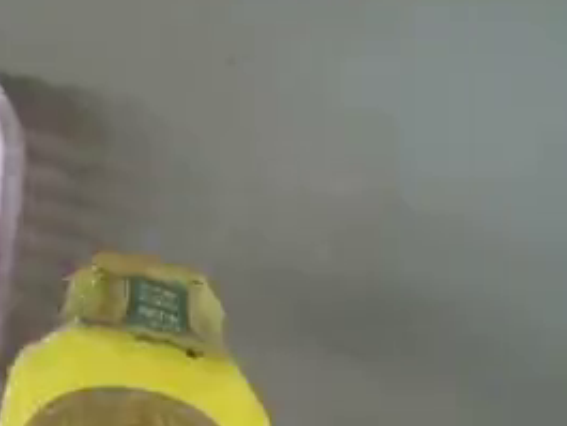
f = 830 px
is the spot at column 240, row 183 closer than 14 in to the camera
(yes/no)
no

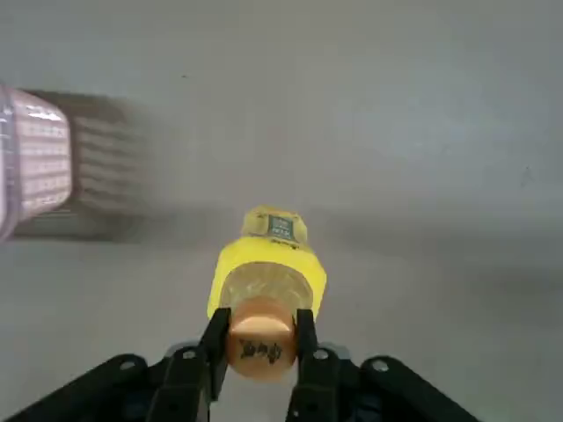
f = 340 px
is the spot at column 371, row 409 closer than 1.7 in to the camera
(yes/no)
no

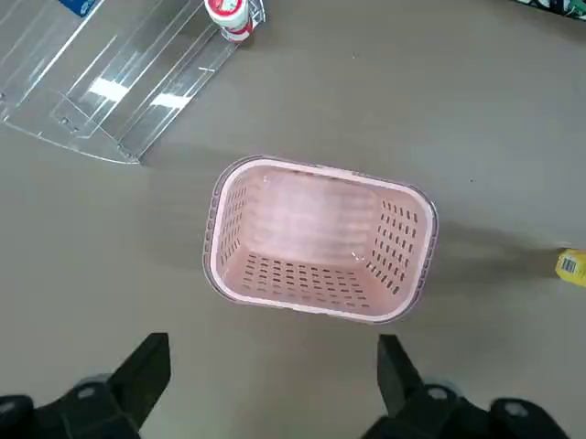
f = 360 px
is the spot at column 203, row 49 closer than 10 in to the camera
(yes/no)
no

